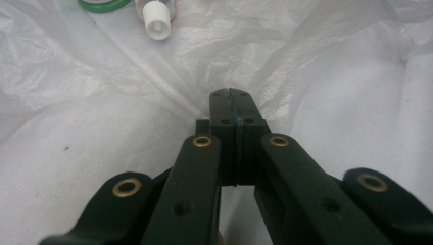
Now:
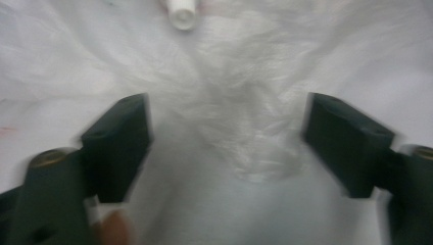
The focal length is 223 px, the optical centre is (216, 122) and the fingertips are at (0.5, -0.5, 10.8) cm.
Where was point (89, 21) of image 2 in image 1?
[76, 36]
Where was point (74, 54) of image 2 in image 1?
[64, 64]
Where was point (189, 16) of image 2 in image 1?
[164, 27]
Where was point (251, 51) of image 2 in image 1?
[222, 56]
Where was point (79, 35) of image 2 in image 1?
[67, 48]
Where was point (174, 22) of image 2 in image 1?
[150, 34]
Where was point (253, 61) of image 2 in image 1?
[224, 64]
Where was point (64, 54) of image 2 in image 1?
[55, 67]
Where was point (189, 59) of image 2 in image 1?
[167, 66]
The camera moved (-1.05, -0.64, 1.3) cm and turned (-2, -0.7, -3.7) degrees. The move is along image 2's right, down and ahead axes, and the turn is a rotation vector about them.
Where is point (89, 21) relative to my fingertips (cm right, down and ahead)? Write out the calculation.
In image 1: (76, 36)
Lens distortion: small
With the camera's turn undone = (76, 36) rotated by (2, 0.7, 3.7) degrees = (84, 19)
Shift in x = 84 - 89 = -5 px, too small to triangulate
Depth by eye: about 12.6 cm
Right of the camera: about -7.3 cm
Down from the camera: about -5.8 cm
Offset = (right, down, depth) - fingertips = (-7.3, -5.8, 12.6) - (0.5, -0.5, 10.8) = (-7.8, -5.3, 1.8) cm
Between the fingers? no
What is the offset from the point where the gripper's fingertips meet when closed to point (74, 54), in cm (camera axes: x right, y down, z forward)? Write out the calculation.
In image 1: (64, 64)
Lens distortion: small
With the camera's turn undone = (64, 64) rotated by (2, 0.7, 3.7) degrees = (71, 46)
Shift in y = 46 - 54 = -8 px, too small to triangulate
Depth by eye: about 11.8 cm
Right of the camera: about -7.7 cm
Down from the camera: about -3.7 cm
Offset = (right, down, depth) - fingertips = (-7.7, -3.7, 11.8) - (0.5, -0.5, 10.8) = (-8.2, -3.2, 1.0) cm
Between the fingers? no
